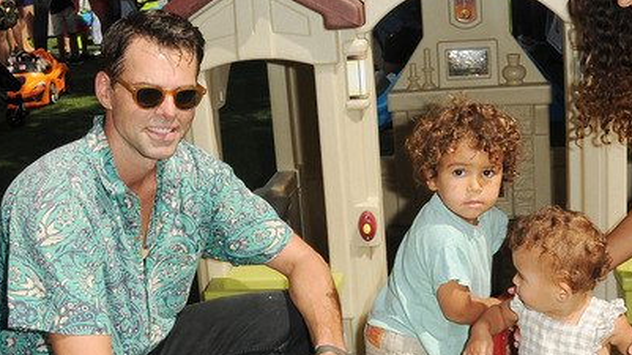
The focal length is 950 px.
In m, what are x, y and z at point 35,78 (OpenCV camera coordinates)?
(-2.93, -1.04, 10.29)

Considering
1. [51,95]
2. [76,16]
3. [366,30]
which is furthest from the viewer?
[76,16]

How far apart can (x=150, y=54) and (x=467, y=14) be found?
270cm

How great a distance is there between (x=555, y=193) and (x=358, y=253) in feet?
6.75

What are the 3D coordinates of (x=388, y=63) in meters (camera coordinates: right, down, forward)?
(0.49, -0.77, 6.41)

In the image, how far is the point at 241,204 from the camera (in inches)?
106

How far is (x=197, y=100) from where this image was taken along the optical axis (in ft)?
7.88

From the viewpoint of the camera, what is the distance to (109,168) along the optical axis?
7.78ft

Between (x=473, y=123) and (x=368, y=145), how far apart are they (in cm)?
58

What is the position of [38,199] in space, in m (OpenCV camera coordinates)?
(-0.62, 0.05, 2.20)

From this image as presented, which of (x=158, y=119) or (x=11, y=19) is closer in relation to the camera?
(x=158, y=119)

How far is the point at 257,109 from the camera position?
10410 millimetres

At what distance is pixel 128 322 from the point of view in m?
2.45

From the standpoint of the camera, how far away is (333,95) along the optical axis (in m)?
3.06

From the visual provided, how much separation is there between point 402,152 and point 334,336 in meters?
2.55

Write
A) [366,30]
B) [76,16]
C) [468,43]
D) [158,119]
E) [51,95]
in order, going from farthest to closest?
1. [76,16]
2. [51,95]
3. [468,43]
4. [366,30]
5. [158,119]

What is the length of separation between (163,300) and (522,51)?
2.74 metres

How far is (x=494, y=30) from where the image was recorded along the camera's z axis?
4735mm

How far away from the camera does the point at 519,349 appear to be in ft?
8.33

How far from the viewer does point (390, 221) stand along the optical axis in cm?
516

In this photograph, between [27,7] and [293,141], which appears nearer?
[293,141]

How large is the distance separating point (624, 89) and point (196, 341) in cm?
135

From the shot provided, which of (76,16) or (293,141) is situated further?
(76,16)
